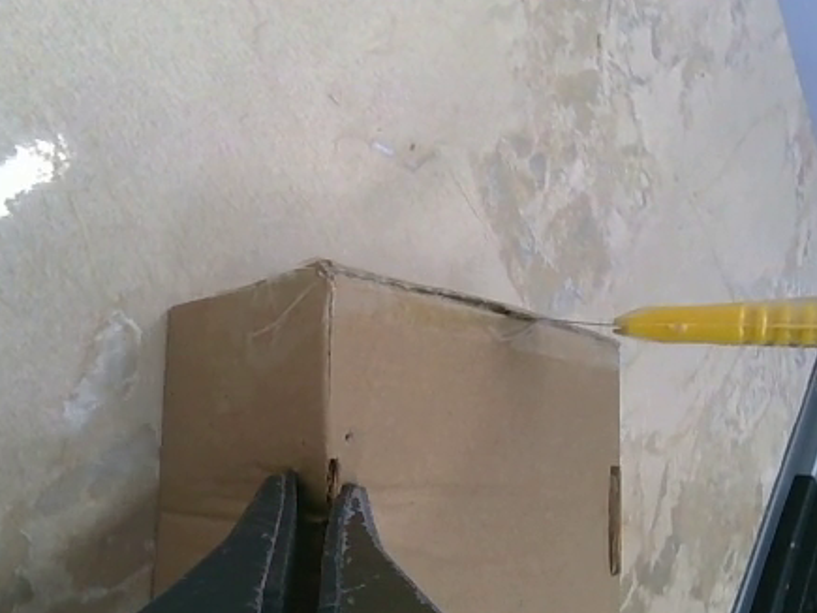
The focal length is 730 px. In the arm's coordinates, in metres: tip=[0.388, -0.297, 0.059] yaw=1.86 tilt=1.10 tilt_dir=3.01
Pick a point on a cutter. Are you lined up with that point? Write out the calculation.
Cutter: pixel (757, 318)
Going straight down, the gripper lands at: (198, 488)
Gap right in the image ≈ 0.058 m
Gap up in the image ≈ 0.035 m
Image right, in the arm's axes = (cos(yaw), sin(yaw)) = (cos(1.86), sin(1.86)) = (-0.285, 0.958)
Image up, in the arm's axes = (-sin(yaw), cos(yaw)) = (-0.958, -0.285)
Move = gap right × image right + gap up × image up = 0.058 × (-0.285, 0.958) + 0.035 × (-0.958, -0.285) = (-0.050, 0.046) m
New position = tip + move = (0.388, -0.297) + (-0.050, 0.046) = (0.338, -0.251) m
Length of the move = √((-0.050)² + 0.046²) = 0.068 m
Lined up (within 0.02 m)? 0.068 ≥ 0.02, so no
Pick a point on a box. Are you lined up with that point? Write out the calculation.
Box: pixel (476, 429)
Going straight down, the gripper lands at: (198, 488)
Gap right in the image ≈ 0.039 m
Gap up in the image ≈ 0.015 m
Image right, in the arm's axes = (cos(yaw), sin(yaw)) = (cos(1.86), sin(1.86)) = (-0.285, 0.958)
Image up, in the arm's axes = (-sin(yaw), cos(yaw)) = (-0.958, -0.285)
Move = gap right × image right + gap up × image up = 0.039 × (-0.285, 0.958) + 0.015 × (-0.958, -0.285) = (-0.025, 0.033) m
New position = tip + move = (0.388, -0.297) + (-0.025, 0.033) = (0.363, -0.264) m
Length of the move = √((-0.025)² + 0.033²) = 0.041 m
Lined up (within 0.02 m)? 0.041 ≥ 0.02, so no
